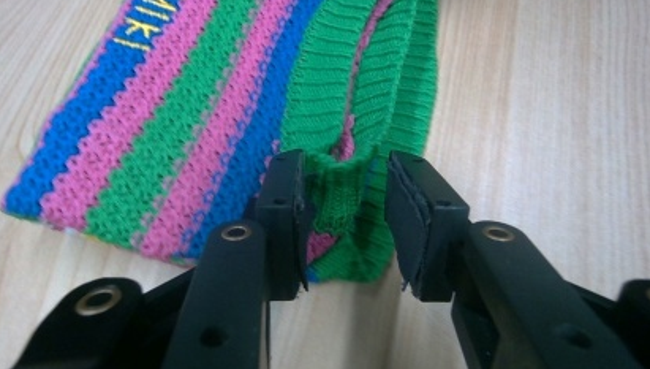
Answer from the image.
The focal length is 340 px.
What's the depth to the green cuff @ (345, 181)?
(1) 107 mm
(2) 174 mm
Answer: (1) 107 mm
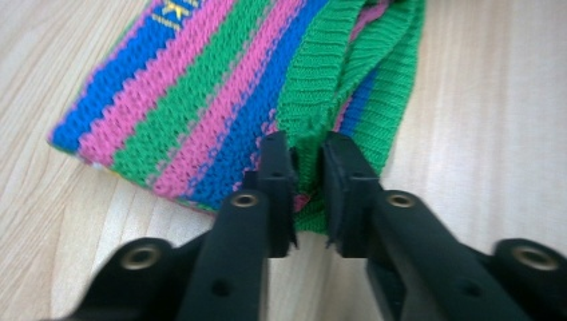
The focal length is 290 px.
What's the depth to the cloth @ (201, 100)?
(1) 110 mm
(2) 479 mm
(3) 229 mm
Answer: (1) 110 mm
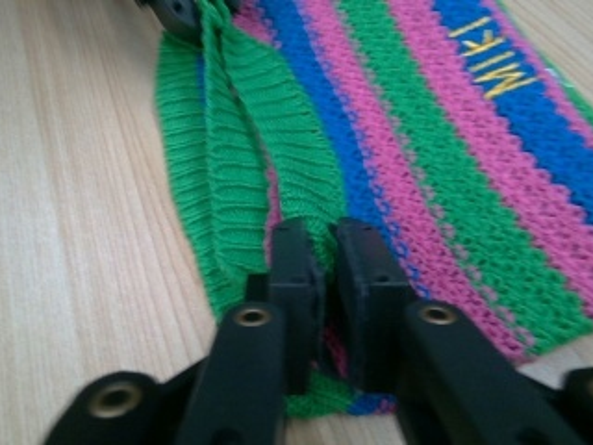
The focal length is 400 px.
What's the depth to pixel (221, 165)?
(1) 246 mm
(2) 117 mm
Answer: (2) 117 mm
